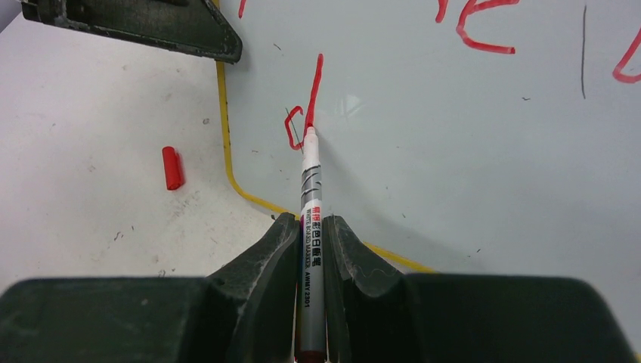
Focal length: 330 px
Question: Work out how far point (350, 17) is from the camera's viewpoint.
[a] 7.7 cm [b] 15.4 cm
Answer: b

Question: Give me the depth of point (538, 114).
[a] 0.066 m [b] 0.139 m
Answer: b

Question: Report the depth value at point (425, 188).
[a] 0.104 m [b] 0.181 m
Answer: b

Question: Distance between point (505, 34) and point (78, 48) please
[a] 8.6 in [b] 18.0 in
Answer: b

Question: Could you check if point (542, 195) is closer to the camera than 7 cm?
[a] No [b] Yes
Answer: a

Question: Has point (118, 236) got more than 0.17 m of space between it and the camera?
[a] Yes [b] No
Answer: a

